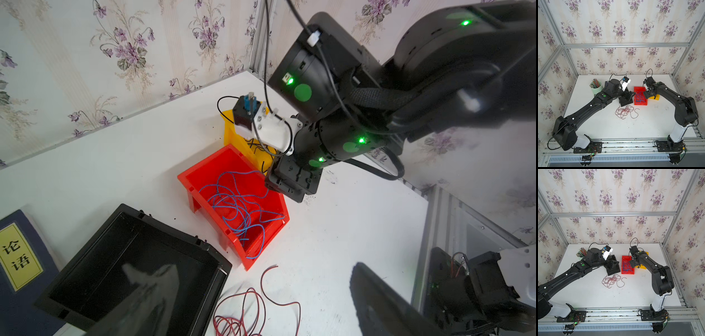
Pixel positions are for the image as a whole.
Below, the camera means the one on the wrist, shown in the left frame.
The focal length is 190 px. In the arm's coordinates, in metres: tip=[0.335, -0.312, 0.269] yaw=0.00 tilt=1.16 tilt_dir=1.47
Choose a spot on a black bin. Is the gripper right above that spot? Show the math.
Black bin: at (174, 232)
Where the gripper would land: (227, 309)
Gap right in the picture ≈ -0.089 m
Gap up in the picture ≈ 0.077 m
Picture right, in the arm's axes = (cos(yaw), sin(yaw)) = (cos(0.00), sin(0.00)) = (1.000, 0.000)
Picture up, in the arm's axes = (-sin(yaw), cos(yaw)) = (0.000, 1.000)
Move = gap right × picture right + gap up × picture up = -0.089 × (1.000, 0.000) + 0.077 × (0.000, 1.000) = (-0.089, 0.077) m
New position = tip + move = (0.335, -0.312) + (-0.089, 0.077) = (0.246, -0.235) m
Length of the move = √((-0.089)² + 0.077²) = 0.118 m
Lined up (within 0.02 m)? 0.118 ≥ 0.02, so no
